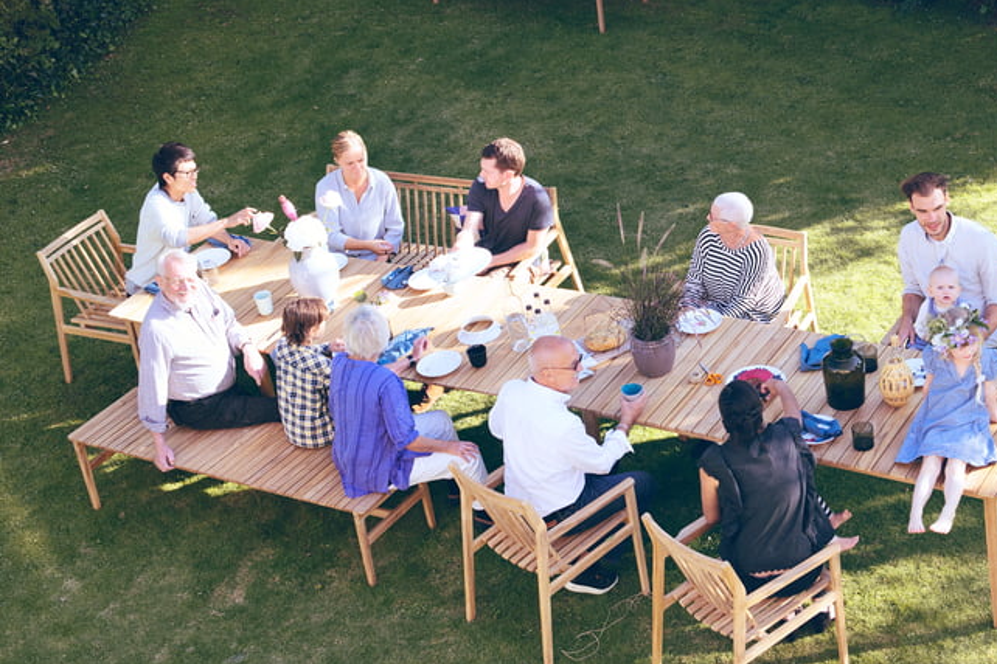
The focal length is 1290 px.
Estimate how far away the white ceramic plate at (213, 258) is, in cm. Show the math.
Edge pixels: (198, 267), (230, 252)
Actual size ≈ 23.1 cm
Size in pixels = √((230 - 198)² + (267 - 252)²) = 35 px
Distance = focal length × actual size / size in pixels = 1290 × 23.1 / 35 = 851.4 cm
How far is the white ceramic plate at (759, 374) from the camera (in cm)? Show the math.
Edge pixels: (726, 379), (784, 377)
Actual size ≈ 30.5 cm
Size in pixels = √((784 - 726)² + (379 - 377)²) = 58 px
Distance = focal length × actual size / size in pixels = 1290 × 30.5 / 58 = 678.4 cm
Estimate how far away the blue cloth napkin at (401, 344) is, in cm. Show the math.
Edge pixels: (380, 357), (431, 331)
Actual size ≈ 32.2 cm
Size in pixels = √((431 - 380)² + (357 - 331)²) = 57 px
Distance = focal length × actual size / size in pixels = 1290 × 32.2 / 57 = 728.7 cm
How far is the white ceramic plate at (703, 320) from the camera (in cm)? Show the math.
Edge pixels: (676, 322), (722, 322)
Actual size ≈ 25.6 cm
Size in pixels = 722 - 676 = 46 px
Distance = focal length × actual size / size in pixels = 1290 × 25.6 / 46 = 717.9 cm
